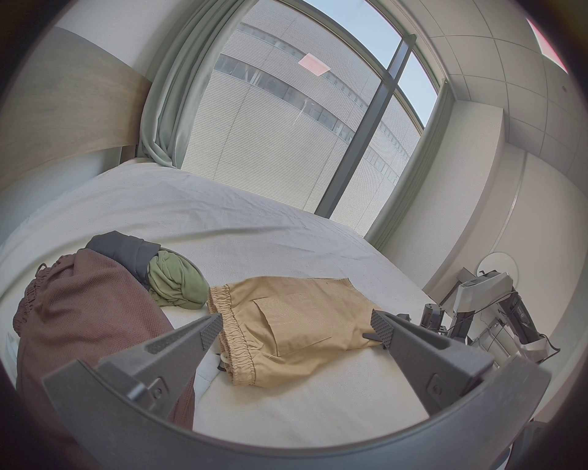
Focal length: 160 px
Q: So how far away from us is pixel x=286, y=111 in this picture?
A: 103.3 cm.
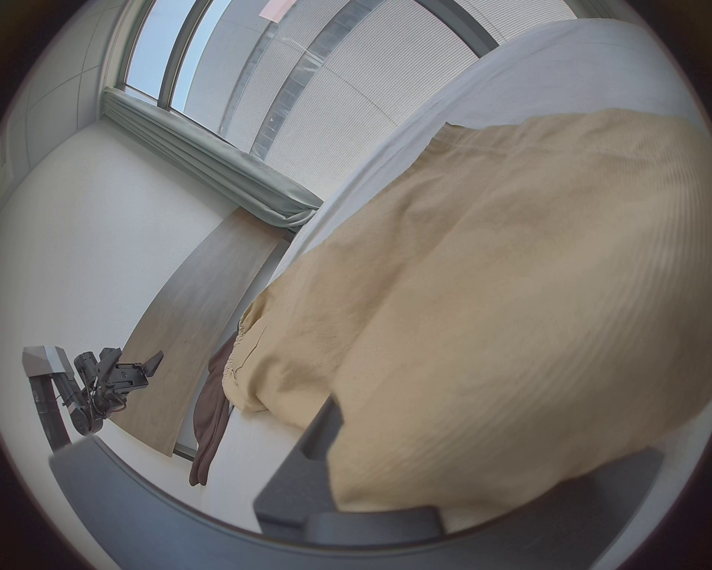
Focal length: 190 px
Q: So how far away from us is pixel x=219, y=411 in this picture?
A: 30.5 cm.
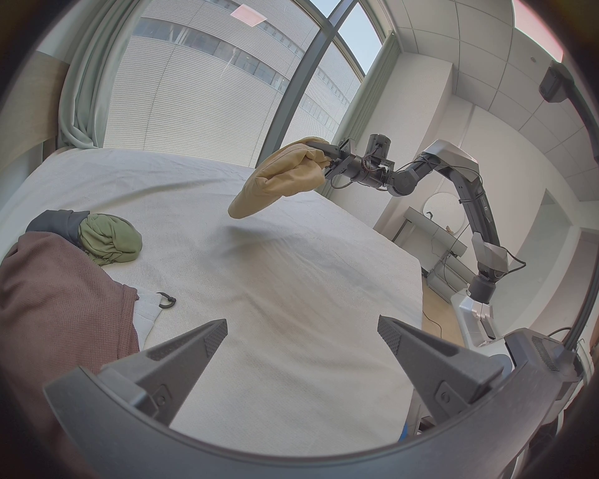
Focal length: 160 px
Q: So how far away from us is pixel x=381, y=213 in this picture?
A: 191.8 cm.
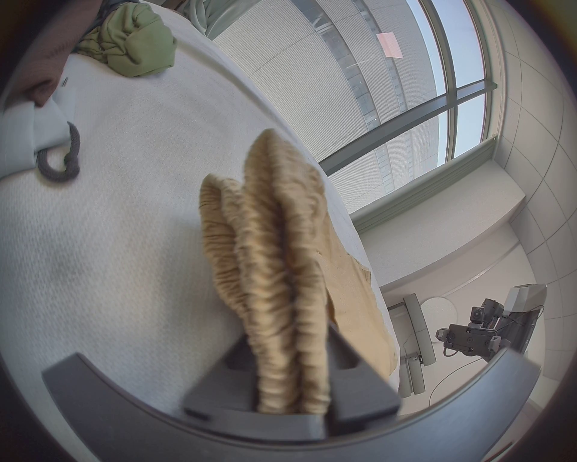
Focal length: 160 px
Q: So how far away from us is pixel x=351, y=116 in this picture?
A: 104.3 cm.
